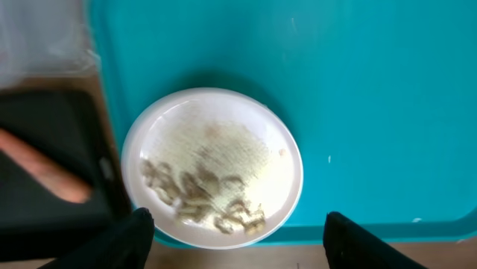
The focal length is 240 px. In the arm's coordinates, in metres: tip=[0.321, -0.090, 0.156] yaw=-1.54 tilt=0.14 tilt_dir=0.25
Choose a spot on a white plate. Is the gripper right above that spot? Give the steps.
White plate: pixel (222, 105)
Going straight down, the gripper lands at: (243, 120)
Offset right in the image ≈ -0.021 m
Offset up in the image ≈ 0.016 m
Image right, in the arm's axes = (cos(yaw), sin(yaw)) = (cos(-1.54), sin(-1.54)) = (0.031, -1.000)
Image up, in the arm's axes = (-sin(yaw), cos(yaw)) = (1.000, 0.031)
Move = offset right × image right + offset up × image up = -0.021 × (0.031, -1.000) + 0.016 × (1.000, 0.031) = (0.015, 0.021) m
Target = tip + move = (0.321, -0.090) + (0.015, 0.021) = (0.336, -0.069) m
Distance to move = √(0.015² + 0.021²) = 0.026 m
Lined up (within 0.02 m)? 0.026 ≥ 0.02, so no
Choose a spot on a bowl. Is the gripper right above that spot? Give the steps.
Bowl: pixel (166, 142)
Going straight down, the gripper lands at: (243, 120)
Offset right in the image ≈ -0.081 m
Offset up in the image ≈ -0.027 m
Image right, in the arm's axes = (cos(yaw), sin(yaw)) = (cos(-1.54), sin(-1.54)) = (0.031, -1.000)
Image up, in the arm's axes = (-sin(yaw), cos(yaw)) = (1.000, 0.031)
Move = offset right × image right + offset up × image up = -0.081 × (0.031, -1.000) + (-0.027) × (1.000, 0.031) = (-0.030, 0.080) m
Target = tip + move = (0.321, -0.090) + (-0.030, 0.080) = (0.291, -0.010) m
Distance to move = √((-0.030)² + 0.080²) = 0.085 m
Lined up (within 0.02 m)? 0.085 ≥ 0.02, so no
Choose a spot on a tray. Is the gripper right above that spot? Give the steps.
Tray: pixel (358, 67)
Going straight down, the gripper lands at: (243, 120)
Offset right in the image ≈ 0.110 m
Offset up in the image ≈ 0.052 m
Image right, in the arm's axes = (cos(yaw), sin(yaw)) = (cos(-1.54), sin(-1.54)) = (0.031, -1.000)
Image up, in the arm's axes = (-sin(yaw), cos(yaw)) = (1.000, 0.031)
Move = offset right × image right + offset up × image up = 0.110 × (0.031, -1.000) + 0.052 × (1.000, 0.031) = (0.055, -0.108) m
Target = tip + move = (0.321, -0.090) + (0.055, -0.108) = (0.376, -0.198) m
Distance to move = √(0.055² + (-0.108)²) = 0.121 m
Lined up (within 0.02 m)? 0.121 ≥ 0.02, so no
